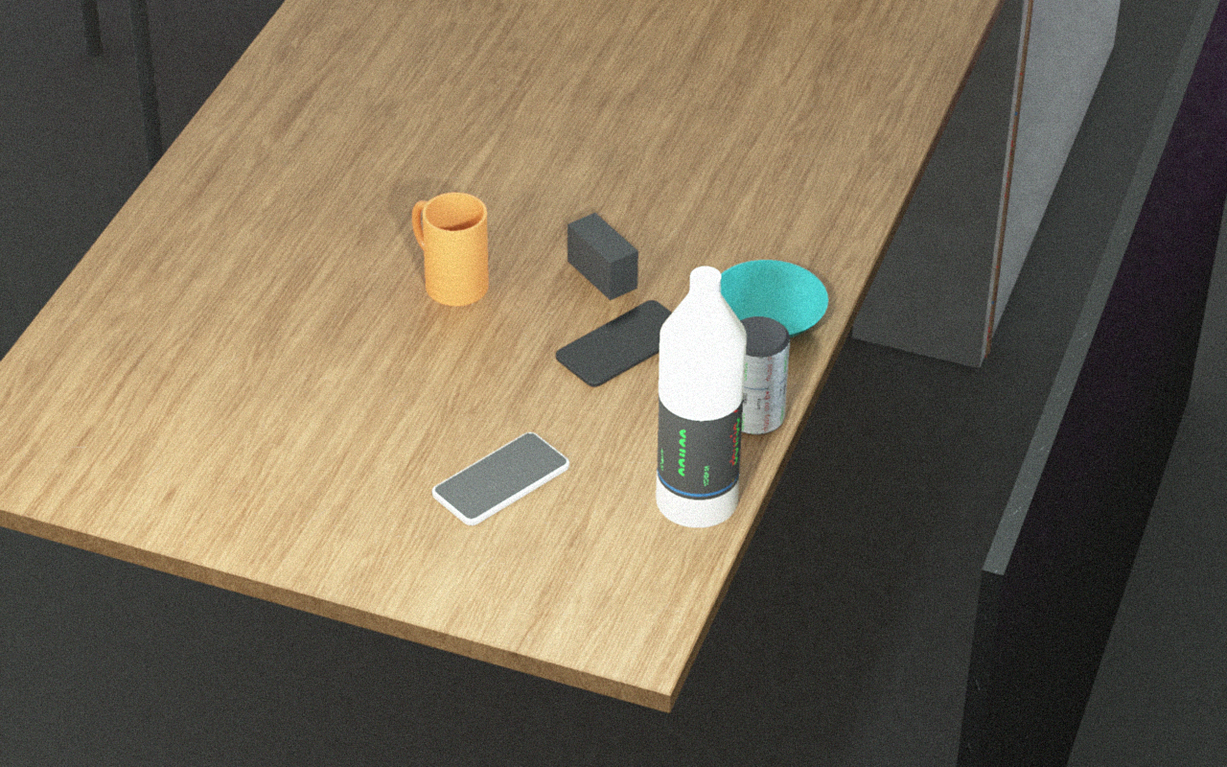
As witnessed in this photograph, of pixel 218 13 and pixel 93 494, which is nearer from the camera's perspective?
pixel 93 494

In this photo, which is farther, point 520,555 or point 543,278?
point 543,278

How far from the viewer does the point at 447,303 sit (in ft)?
11.28

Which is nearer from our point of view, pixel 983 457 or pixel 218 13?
pixel 983 457

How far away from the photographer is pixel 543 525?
10.404 ft

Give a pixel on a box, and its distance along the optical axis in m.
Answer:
(602,256), 3.420 m

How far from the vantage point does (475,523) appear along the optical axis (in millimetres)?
3170

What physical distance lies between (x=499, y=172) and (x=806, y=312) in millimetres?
449

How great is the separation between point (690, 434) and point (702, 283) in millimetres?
181

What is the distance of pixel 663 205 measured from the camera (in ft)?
11.75

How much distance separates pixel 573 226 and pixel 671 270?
0.422 feet

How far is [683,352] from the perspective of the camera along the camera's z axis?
118.84 inches

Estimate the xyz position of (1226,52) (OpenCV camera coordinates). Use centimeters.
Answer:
(75.1, -40.6, 365.0)

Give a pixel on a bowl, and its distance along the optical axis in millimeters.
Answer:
[775, 293], 3451 millimeters

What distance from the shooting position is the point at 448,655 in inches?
160.46

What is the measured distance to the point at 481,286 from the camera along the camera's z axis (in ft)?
11.28

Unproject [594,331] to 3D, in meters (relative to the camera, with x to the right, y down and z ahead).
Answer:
(-0.021, -0.060, 3.395)

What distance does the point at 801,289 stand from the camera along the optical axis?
3.44m

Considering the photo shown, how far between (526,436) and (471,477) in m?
0.09
